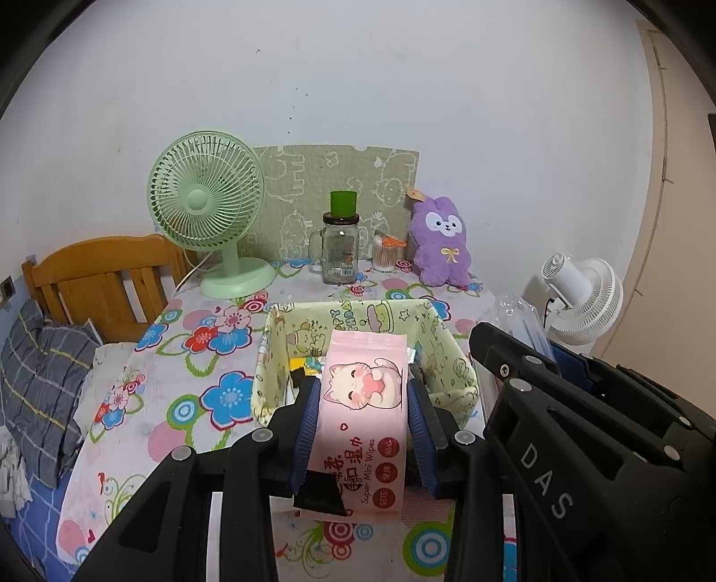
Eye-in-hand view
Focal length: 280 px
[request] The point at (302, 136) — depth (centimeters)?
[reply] 51.3
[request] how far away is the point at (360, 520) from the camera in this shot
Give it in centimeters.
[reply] 9.4
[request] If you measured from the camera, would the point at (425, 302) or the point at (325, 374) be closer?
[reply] point at (325, 374)
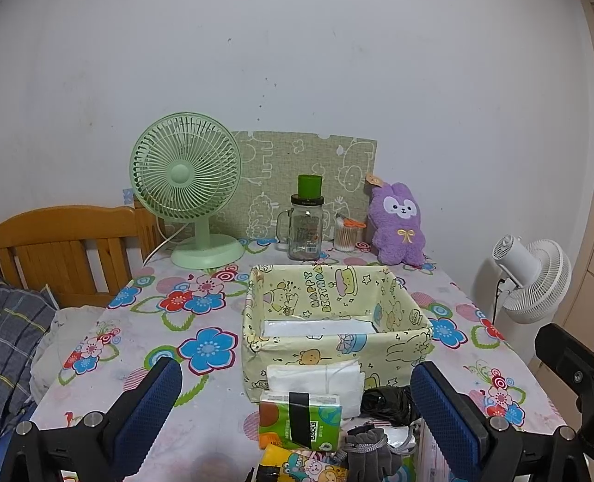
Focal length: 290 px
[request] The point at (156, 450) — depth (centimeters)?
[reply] 19.8
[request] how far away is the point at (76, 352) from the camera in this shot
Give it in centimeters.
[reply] 30.3
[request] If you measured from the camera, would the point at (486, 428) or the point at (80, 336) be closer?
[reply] point at (486, 428)
